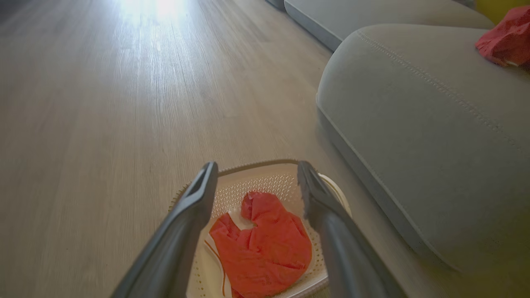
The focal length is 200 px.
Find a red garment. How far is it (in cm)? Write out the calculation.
Location: (265, 248)
Opposite edges: (222, 262), (302, 224)
Span in the image = sqrt((302 - 222)^2 + (262 - 224)^2) = 89 px
Physical span: about 18.2 cm
Depth = focal length * physical span / span in the image = 200 * 18.2 / 89 = 40.9 cm
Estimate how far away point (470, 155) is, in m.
0.29
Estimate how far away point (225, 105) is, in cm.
76.1
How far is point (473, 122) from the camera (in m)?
0.29
